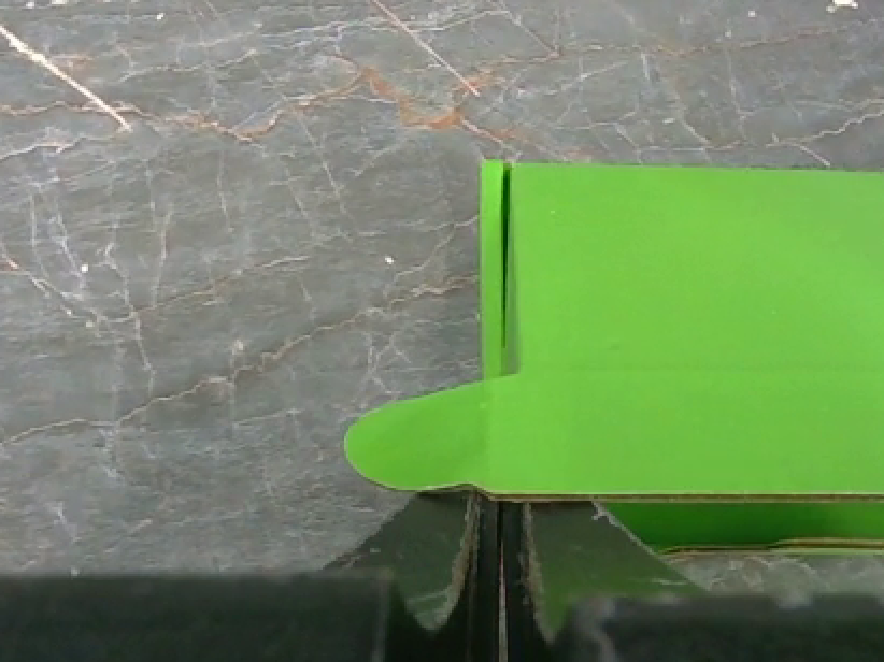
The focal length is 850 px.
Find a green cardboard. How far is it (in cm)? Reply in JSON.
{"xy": [827, 360], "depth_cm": 11.9}
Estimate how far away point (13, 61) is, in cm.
21.6
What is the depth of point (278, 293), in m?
0.192
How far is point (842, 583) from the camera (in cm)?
17.3
